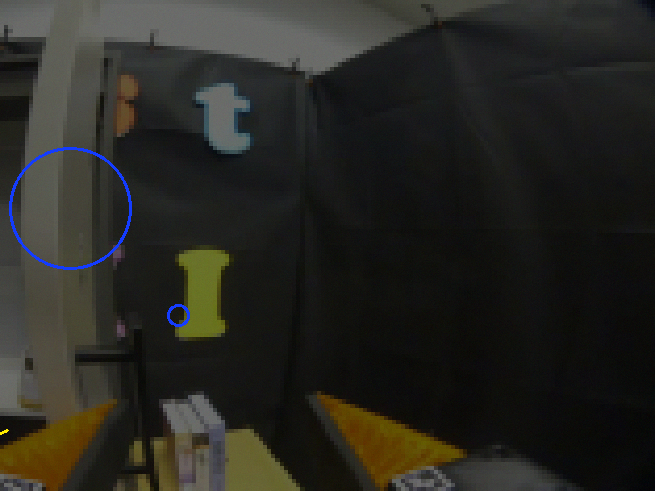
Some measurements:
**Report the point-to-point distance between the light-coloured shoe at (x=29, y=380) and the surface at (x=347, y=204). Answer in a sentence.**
The actual distance between the light-coloured shoe at (x=29, y=380) and the surface at (x=347, y=204) is close to 87.0 centimeters.

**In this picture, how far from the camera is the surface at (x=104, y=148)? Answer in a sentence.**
The surface at (x=104, y=148) lies at roughly 40.9 centimeters from the camera.

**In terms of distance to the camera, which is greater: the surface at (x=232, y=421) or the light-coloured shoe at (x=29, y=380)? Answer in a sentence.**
Comparing how far the surface at (x=232, y=421) and the light-coloured shoe at (x=29, y=380) are from the camera, the farther is the surface at (x=232, y=421).

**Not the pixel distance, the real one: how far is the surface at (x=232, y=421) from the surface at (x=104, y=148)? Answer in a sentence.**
The segment joining the surface at (x=232, y=421) and the surface at (x=104, y=148) has a length of 103.3 centimeters.

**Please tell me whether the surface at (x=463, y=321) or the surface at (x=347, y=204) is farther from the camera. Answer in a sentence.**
Between the surface at (x=463, y=321) and the surface at (x=347, y=204), the more distant from the lens is the surface at (x=347, y=204).

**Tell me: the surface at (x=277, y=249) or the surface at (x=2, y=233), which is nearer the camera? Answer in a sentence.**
Comparing the surface at (x=277, y=249) with the surface at (x=2, y=233), the nearer to the camera is the surface at (x=2, y=233).

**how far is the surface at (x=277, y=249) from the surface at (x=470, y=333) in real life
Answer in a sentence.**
Measured point to point, the surface at (x=470, y=333) and the surface at (x=277, y=249) are 63.0 centimeters apart.

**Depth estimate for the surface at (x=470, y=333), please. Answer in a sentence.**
The estimated depth of the surface at (x=470, y=333) from the camera is 68.1 centimeters.

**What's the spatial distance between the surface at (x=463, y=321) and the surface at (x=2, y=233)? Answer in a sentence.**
The 3D distance between the surface at (x=463, y=321) and the surface at (x=2, y=233) comes to 96.1 centimeters.

